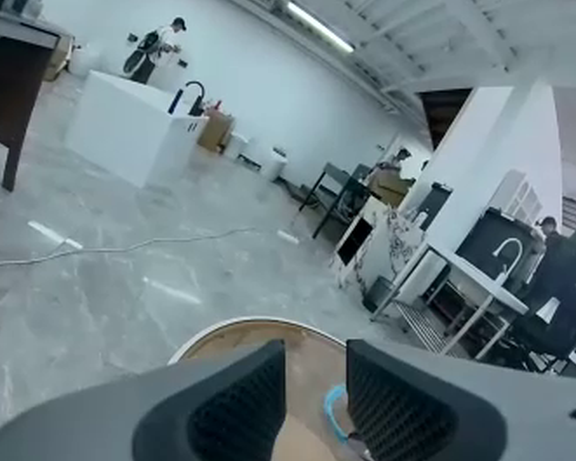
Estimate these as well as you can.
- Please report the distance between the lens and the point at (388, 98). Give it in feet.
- approximately 14.2 ft
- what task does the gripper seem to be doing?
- Probably reaching for the blue loop-shaped item
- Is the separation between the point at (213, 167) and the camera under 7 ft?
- no
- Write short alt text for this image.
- Tilted wrist-camera view of a bright workshop-like room with a shiny grey floor, white furniture and a few people in the background.
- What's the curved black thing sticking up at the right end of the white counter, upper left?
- It looks like a black gooseneck faucet.
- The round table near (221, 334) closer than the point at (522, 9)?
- yes
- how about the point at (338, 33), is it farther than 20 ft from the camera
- no
